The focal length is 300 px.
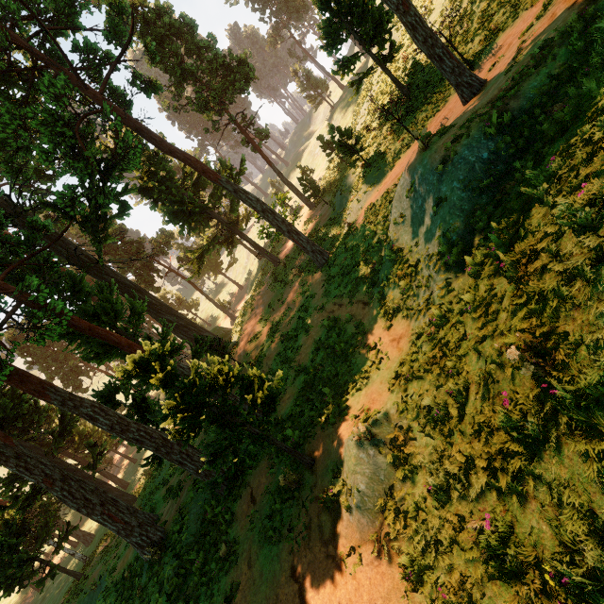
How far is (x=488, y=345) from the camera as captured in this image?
5.50m

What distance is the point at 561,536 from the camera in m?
3.49

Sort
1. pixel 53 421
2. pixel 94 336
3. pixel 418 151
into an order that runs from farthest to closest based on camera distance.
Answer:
pixel 53 421
pixel 94 336
pixel 418 151

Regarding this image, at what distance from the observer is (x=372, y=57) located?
18.8m

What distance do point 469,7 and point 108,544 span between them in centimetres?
4496

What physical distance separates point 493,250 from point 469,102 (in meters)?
8.70

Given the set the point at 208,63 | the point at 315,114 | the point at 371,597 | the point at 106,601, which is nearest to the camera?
the point at 371,597

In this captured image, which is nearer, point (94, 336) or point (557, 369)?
point (557, 369)

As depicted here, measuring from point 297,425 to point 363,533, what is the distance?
4901 millimetres

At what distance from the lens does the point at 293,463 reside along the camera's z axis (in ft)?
33.1

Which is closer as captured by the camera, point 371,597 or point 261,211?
point 371,597

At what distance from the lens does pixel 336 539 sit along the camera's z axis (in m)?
7.23

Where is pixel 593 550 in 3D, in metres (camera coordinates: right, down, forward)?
(3.07, 2.62, 3.18)

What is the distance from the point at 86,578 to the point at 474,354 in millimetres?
31056

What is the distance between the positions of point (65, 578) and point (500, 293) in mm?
44256

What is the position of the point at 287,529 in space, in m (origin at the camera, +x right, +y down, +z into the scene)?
(-0.41, 6.38, 8.45)

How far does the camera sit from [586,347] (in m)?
3.28

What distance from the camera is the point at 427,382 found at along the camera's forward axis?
721cm

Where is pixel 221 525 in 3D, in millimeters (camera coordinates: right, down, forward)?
(-2908, 8043, 10883)

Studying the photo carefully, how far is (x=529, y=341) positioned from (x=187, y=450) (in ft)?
39.4

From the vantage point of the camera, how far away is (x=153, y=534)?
12.4 metres

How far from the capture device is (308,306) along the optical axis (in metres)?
18.7

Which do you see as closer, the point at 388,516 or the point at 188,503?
the point at 388,516
